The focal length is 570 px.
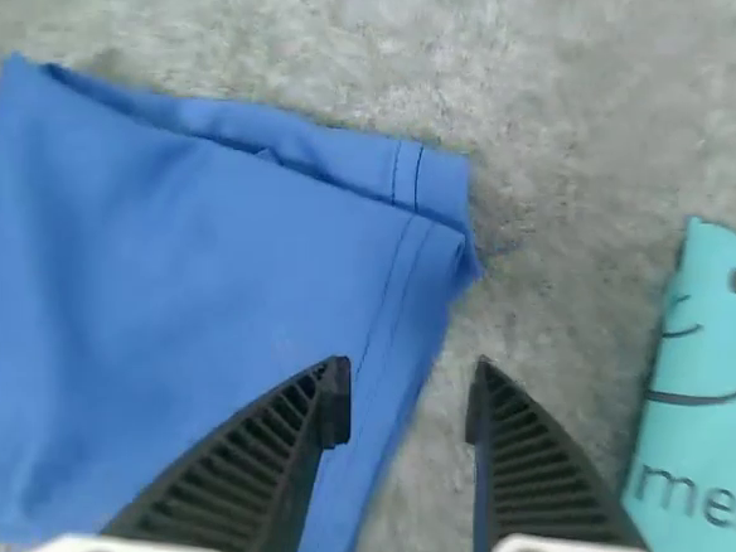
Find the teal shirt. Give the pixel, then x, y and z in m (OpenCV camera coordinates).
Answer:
(715, 420), at (0.125, 0.052, 0.200)

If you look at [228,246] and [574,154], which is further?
[574,154]

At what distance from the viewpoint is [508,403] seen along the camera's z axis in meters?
0.115

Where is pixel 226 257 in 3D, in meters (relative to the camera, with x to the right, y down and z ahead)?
(-0.051, -0.007, 0.208)

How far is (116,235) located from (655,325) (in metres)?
0.210

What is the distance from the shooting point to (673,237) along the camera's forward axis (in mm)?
231

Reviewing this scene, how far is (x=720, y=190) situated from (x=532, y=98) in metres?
0.088

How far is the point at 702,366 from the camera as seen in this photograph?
20.3 centimetres

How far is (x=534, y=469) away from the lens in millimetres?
95

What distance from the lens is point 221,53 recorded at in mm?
229

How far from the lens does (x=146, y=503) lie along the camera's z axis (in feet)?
0.276

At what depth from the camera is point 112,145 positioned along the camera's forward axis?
203 mm

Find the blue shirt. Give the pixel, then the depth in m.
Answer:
(187, 319), 0.206 m

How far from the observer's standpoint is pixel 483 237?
226mm

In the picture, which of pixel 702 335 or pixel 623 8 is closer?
pixel 702 335

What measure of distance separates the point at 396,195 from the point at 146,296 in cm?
9.6

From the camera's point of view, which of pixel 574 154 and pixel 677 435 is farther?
pixel 574 154

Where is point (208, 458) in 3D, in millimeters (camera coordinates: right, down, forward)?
(-27, 30, 96)

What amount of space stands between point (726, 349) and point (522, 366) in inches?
2.88
